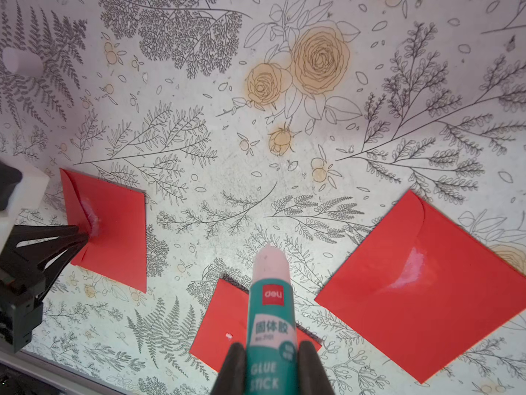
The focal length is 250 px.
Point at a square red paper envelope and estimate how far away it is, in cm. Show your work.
Location: (422, 289)
Opposite edges: (362, 243), (483, 337)
Apparent size = sqrt((483 - 362)^2 + (337 - 243)^2) = 153 px
Actual size: about 11.0 cm
Depth = focal length * actual size / apparent size = 250 * 11.0 / 153 = 18.0 cm
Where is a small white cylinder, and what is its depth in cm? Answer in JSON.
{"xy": [22, 62], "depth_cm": 22.8}
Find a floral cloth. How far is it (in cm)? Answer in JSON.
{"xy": [275, 114], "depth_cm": 18.9}
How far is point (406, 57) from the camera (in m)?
0.16
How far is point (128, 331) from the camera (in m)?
0.31
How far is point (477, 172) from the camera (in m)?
0.16
